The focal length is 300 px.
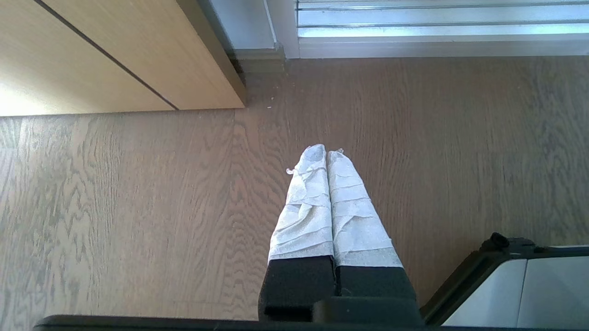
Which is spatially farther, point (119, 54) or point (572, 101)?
point (572, 101)

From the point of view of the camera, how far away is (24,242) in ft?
2.202

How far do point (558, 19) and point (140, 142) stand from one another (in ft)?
3.048

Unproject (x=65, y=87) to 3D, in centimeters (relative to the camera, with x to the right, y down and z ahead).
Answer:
(-43.3, -15.5, 56.2)

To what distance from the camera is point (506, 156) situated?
2.097 ft

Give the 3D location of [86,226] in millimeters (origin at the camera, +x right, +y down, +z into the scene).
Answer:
(-466, 128, 667)

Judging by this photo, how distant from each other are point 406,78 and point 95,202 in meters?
0.758

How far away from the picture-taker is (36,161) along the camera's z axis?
69.8cm

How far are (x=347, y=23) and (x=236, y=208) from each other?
46.2 centimetres

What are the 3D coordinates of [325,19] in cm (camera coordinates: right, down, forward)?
(6.5, -32.3, 64.5)

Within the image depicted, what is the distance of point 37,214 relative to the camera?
2.226 feet

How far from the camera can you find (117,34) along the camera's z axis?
16.09 inches

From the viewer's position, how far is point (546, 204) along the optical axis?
618mm

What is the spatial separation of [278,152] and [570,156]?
0.621 metres

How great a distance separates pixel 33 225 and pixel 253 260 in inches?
20.11

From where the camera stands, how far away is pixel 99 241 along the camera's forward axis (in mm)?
660

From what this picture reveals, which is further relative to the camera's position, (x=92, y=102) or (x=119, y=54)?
(x=92, y=102)

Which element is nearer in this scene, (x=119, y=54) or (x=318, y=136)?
(x=119, y=54)

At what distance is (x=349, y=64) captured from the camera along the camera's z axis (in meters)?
0.698

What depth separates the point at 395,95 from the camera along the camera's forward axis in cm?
67.8

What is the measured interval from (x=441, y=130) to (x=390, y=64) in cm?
19.1
